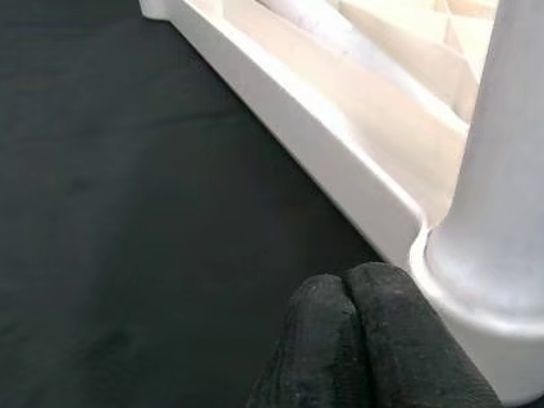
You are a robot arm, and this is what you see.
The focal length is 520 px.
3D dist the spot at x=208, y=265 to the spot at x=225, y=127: 0.110 m
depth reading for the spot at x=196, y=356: 0.167 m
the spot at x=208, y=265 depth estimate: 0.204 m
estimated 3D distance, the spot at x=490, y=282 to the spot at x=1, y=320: 0.161 m
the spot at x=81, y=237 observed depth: 0.223 m
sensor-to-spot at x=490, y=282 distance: 0.125 m
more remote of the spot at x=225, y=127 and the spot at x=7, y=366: The spot at x=225, y=127
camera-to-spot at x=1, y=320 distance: 0.186 m
